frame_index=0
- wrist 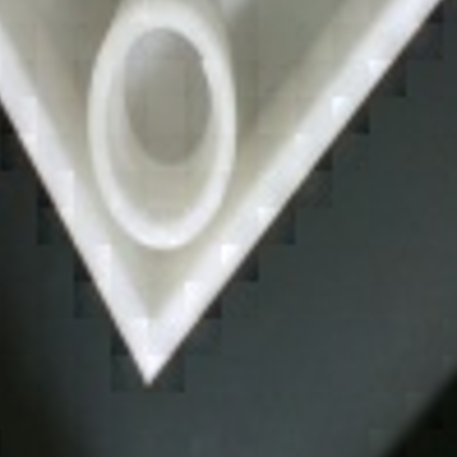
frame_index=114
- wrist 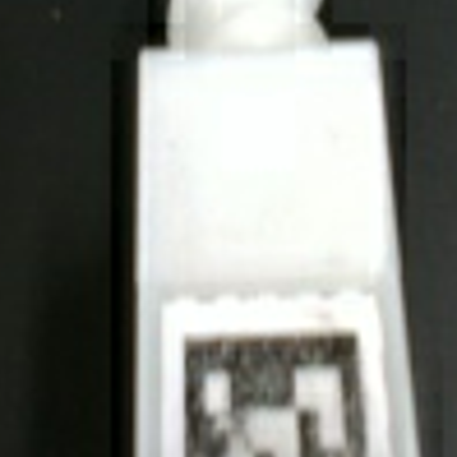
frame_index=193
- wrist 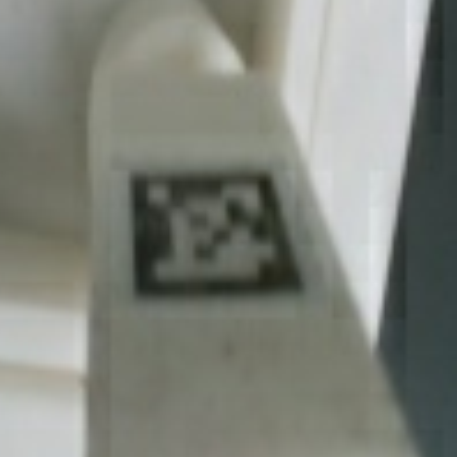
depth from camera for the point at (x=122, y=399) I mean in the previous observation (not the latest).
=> 11.0 cm
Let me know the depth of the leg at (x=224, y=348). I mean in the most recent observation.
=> 7.6 cm
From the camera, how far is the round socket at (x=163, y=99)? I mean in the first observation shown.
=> 18.5 cm
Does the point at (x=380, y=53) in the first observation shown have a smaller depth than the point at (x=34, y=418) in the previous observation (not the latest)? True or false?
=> false
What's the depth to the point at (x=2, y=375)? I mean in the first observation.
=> 19.9 cm
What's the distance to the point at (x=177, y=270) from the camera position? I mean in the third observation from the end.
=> 16.8 cm
